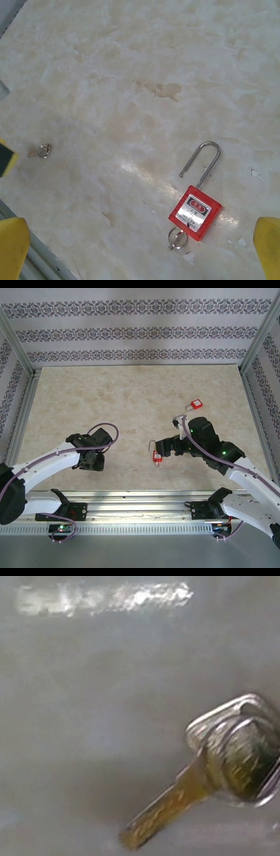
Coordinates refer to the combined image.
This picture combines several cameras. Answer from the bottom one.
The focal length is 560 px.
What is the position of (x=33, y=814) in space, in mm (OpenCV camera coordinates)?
(-28, 26, 149)

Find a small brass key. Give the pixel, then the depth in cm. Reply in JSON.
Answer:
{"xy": [225, 766], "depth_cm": 13.4}

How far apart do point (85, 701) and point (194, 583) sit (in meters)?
0.04

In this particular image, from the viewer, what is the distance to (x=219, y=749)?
5.29 inches

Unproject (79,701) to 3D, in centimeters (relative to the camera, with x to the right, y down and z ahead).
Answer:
(-1.4, -0.3, 14.0)

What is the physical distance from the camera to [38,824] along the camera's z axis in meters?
0.15

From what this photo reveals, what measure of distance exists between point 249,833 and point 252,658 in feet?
0.15

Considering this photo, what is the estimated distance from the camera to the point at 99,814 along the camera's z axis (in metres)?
0.14

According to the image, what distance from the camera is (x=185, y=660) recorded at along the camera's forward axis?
5.23 inches

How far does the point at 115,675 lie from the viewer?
0.14 meters

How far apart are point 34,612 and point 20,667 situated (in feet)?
0.04

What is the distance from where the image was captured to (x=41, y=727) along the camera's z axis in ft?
0.47

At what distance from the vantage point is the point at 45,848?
15.0cm

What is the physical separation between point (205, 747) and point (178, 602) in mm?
35

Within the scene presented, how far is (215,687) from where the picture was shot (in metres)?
0.13
